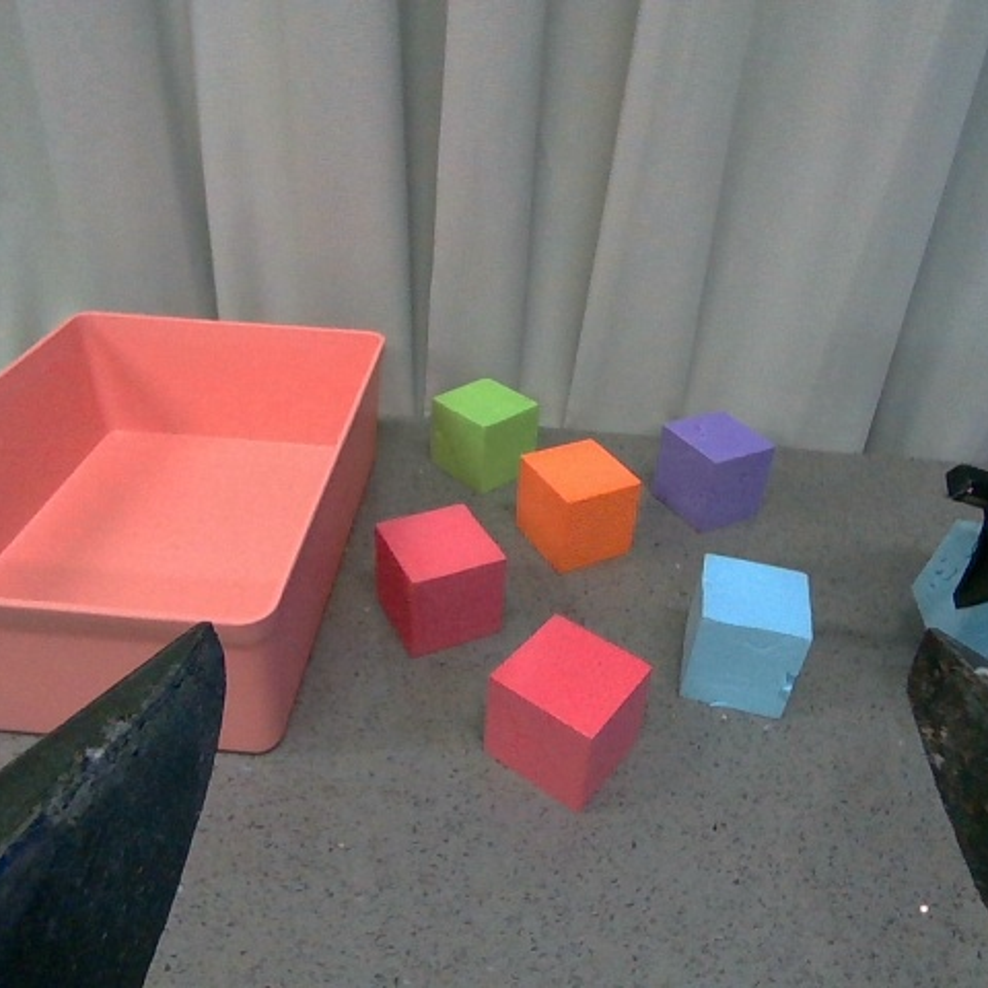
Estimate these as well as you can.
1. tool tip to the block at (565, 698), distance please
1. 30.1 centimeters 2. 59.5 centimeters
1
